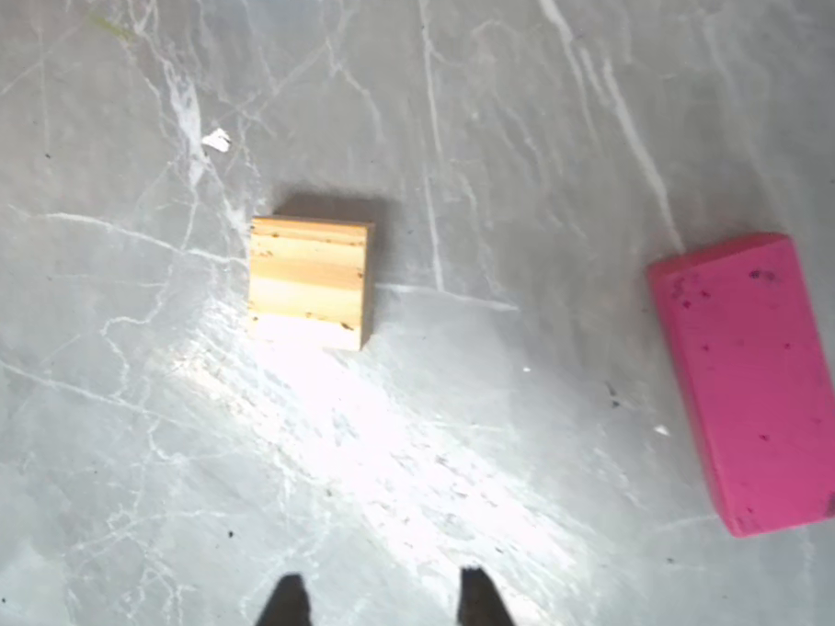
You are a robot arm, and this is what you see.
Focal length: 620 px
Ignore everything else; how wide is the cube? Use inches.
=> 1.3 in
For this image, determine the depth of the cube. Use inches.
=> 6.1 in
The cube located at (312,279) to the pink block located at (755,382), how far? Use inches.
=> 4.1 in
